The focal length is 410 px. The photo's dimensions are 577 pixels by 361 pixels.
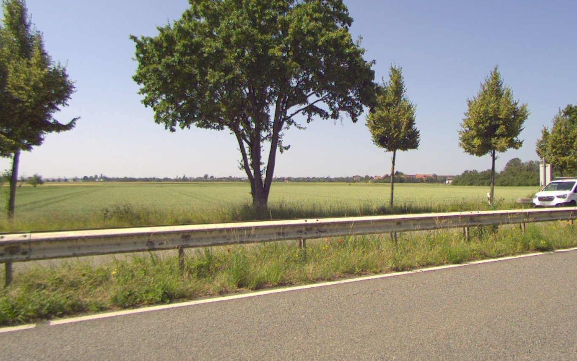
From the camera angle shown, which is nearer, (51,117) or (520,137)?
(51,117)

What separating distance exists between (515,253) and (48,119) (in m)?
18.2

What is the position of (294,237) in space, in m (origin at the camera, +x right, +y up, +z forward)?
(0.10, -0.92, 7.00)

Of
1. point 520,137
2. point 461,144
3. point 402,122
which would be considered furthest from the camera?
point 461,144

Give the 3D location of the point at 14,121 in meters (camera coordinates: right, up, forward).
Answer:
(-11.20, 2.34, 17.34)

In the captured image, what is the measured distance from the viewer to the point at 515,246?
803 centimetres

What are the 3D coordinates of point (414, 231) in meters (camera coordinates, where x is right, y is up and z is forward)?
(2.76, -1.08, 8.99)

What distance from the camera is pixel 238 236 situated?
614cm

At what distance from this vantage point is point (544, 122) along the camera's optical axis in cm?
3797

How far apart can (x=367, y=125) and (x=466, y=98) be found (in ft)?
35.6

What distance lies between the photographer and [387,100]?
26.8 m

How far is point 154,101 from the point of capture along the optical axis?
60.7 feet

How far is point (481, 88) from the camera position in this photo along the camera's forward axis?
3286 cm

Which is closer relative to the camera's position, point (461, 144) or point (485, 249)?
point (485, 249)

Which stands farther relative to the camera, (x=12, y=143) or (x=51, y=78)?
(x=51, y=78)

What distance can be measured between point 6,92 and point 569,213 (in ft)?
66.3

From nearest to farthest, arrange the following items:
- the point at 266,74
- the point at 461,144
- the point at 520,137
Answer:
the point at 266,74 → the point at 520,137 → the point at 461,144

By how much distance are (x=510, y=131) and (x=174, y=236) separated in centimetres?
3132

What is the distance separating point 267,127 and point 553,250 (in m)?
15.7

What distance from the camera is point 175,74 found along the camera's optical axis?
1859cm

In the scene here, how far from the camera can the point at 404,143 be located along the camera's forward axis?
28.0m

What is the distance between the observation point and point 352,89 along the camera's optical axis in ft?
72.4

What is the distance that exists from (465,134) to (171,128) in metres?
23.6
